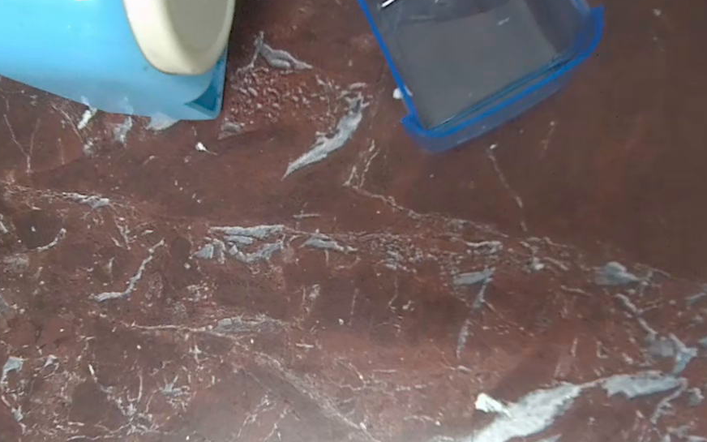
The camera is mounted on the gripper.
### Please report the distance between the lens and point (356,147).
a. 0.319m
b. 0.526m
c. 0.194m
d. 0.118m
c

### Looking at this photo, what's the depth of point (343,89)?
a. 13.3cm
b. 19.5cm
b

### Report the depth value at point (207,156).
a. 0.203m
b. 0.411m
a

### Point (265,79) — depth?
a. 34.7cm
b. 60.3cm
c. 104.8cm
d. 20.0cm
d

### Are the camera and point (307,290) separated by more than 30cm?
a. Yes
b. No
b

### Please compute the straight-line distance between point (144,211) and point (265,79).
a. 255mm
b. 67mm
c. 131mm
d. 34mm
b

